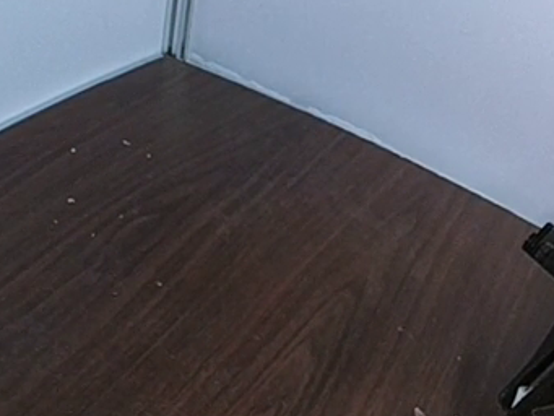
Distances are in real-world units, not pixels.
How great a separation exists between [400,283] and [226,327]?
16.8 cm

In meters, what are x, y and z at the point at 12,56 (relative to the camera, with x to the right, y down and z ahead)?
(-0.305, -0.181, 0.571)

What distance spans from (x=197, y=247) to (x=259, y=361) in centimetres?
12.8

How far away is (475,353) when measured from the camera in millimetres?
426

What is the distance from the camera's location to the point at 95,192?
0.508 metres

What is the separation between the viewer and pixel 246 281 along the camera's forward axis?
17.69 inches

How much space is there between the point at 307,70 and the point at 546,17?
0.325 metres

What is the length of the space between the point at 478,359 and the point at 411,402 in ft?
0.271

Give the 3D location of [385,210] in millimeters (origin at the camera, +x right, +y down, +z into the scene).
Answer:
(114, 2, 566)

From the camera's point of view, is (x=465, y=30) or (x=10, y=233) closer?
(x=10, y=233)

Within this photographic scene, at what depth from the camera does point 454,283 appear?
1.616 feet

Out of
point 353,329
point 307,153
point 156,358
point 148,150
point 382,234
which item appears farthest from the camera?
point 307,153

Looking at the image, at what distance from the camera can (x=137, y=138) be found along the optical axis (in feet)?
1.952

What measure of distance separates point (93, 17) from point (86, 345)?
1.507ft

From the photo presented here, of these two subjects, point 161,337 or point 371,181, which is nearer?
point 161,337

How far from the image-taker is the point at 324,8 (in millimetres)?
691

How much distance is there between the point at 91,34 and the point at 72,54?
38mm

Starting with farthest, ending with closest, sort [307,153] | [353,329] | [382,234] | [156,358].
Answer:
[307,153]
[382,234]
[353,329]
[156,358]

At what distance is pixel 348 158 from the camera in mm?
636

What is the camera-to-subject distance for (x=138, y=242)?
0.463 metres

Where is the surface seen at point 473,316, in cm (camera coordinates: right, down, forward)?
(17.7, 9.5, 46.3)

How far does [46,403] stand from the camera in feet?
1.074

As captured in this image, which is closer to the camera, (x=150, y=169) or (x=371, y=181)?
(x=150, y=169)
